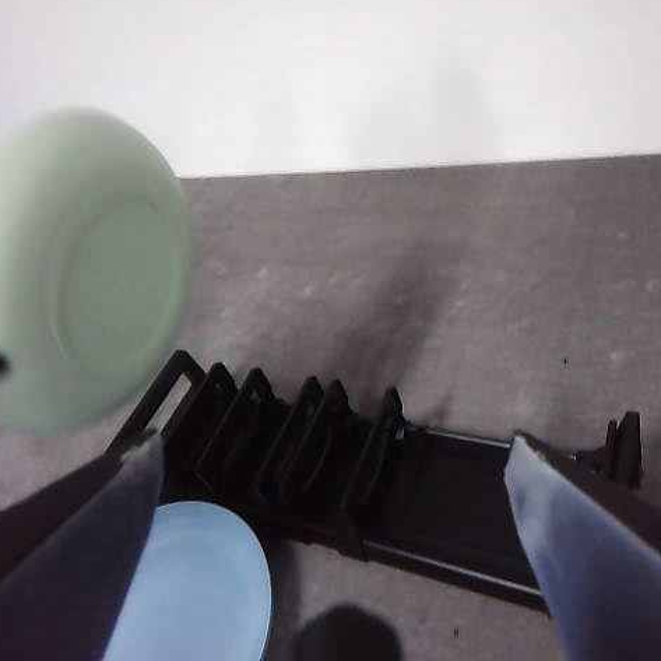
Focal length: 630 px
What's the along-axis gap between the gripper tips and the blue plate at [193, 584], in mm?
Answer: Approx. 286 mm.
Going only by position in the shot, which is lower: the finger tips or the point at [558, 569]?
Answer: In the shot, the point at [558, 569] appears lower than the finger tips.
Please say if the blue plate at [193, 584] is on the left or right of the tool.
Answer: From what I can see, left.
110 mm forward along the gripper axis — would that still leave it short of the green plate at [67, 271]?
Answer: yep
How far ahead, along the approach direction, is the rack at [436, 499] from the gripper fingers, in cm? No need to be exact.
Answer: 29 cm.
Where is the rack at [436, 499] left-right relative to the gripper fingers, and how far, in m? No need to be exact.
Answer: It comes to 0.08 m to the right.
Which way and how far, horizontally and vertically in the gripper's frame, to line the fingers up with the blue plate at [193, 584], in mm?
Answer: It's 115 mm to the left and 311 mm down in the gripper's frame.
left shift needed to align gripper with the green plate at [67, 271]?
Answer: yep
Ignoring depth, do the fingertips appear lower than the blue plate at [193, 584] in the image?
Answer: Nope.
